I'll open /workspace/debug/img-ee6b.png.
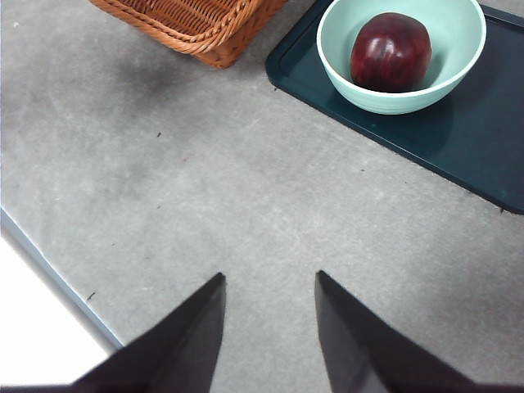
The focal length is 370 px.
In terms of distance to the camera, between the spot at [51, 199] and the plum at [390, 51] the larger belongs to the spot at [51, 199].
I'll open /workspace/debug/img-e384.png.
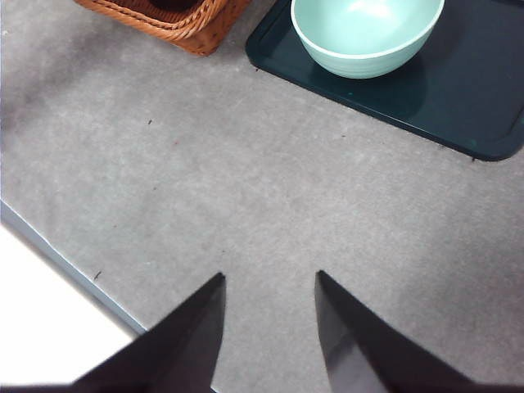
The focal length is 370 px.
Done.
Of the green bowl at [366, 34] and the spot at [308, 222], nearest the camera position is the spot at [308, 222].
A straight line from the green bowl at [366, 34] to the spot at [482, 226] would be 20.4 centimetres long.
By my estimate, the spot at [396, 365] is 7.0 centimetres from the camera.
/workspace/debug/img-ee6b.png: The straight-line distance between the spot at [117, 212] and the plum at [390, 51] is 26.6 centimetres.
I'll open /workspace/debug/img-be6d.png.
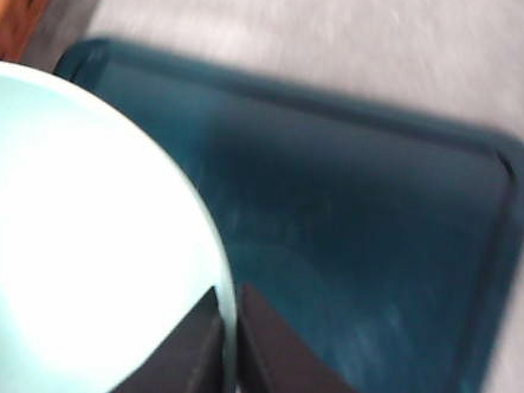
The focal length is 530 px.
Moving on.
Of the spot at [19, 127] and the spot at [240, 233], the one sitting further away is the spot at [240, 233].
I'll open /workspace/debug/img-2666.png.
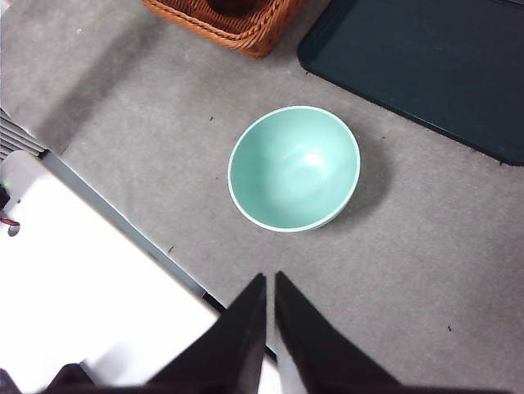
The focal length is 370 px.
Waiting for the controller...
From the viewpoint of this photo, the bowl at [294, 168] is 37.9 centimetres away.
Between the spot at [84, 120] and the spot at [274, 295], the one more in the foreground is the spot at [274, 295].
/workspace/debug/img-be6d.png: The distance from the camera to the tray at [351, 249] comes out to 26.8 centimetres.
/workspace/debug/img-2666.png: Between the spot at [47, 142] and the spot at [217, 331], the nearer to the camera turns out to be the spot at [217, 331].
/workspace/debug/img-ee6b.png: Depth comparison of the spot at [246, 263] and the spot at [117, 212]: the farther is the spot at [117, 212].
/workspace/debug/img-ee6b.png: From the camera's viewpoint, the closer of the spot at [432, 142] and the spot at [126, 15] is the spot at [432, 142].
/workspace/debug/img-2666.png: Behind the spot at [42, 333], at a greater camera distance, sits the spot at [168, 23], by 9.9 centimetres.
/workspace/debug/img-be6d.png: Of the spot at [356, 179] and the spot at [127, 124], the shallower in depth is the spot at [127, 124].
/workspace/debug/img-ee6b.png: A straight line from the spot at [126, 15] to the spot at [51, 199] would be 18.9 centimetres long.
